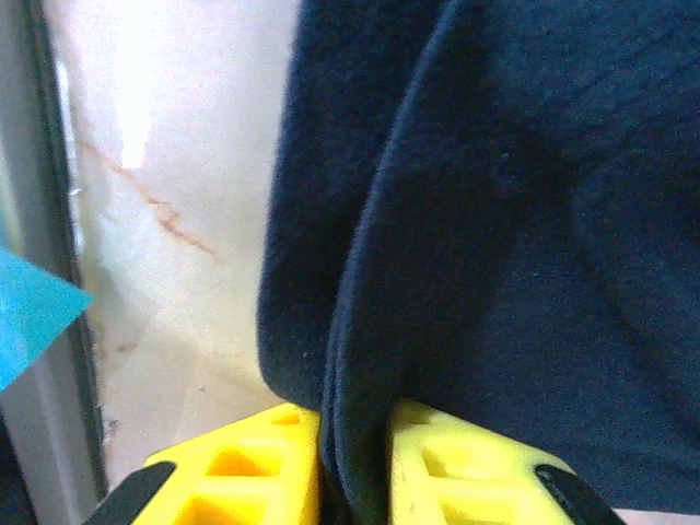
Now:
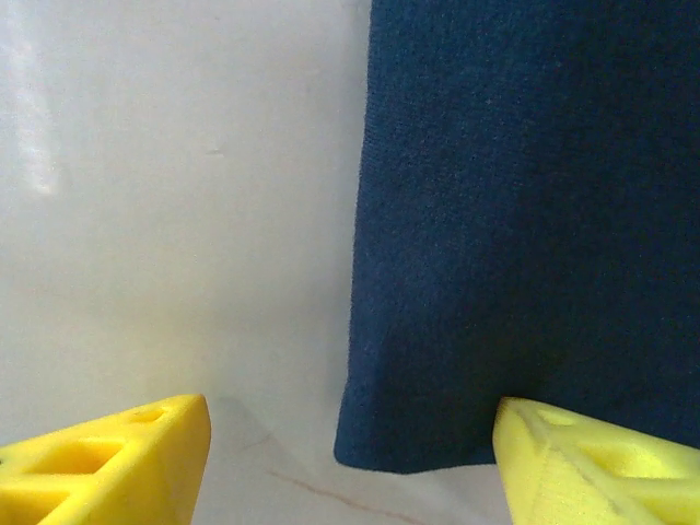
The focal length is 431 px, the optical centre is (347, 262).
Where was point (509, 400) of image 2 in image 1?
on the gripper
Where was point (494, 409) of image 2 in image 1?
on the gripper
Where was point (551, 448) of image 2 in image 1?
on the gripper
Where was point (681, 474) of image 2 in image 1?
on the gripper
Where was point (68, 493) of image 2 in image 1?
on the gripper
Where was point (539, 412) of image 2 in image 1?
on the gripper
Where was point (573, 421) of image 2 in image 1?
on the gripper
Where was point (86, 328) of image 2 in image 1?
out of view
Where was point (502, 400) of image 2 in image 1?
on the gripper
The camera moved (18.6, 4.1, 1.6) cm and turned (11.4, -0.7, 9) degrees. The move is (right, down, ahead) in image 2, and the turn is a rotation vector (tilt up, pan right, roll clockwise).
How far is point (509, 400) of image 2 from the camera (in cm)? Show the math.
Match in image 1: it moves with the camera, so can't triangulate
Depth: about 8.9 cm
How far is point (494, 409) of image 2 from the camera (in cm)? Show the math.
Match in image 1: it moves with the camera, so can't triangulate
Depth: about 9.7 cm
